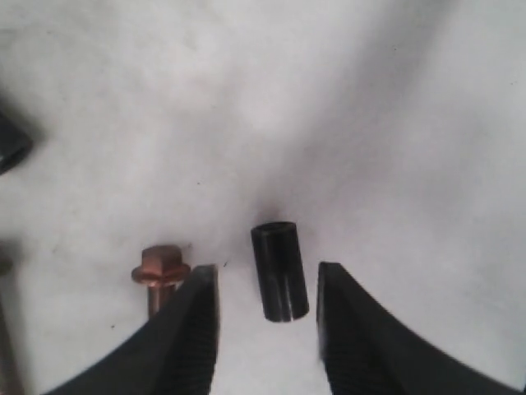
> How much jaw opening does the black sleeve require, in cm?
Best guess: 1.6 cm.
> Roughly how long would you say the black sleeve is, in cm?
About 3.5 cm, I think.
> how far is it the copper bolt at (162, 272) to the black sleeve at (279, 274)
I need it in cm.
It comes to 4.0 cm.
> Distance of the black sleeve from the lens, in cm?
It's 14.0 cm away.
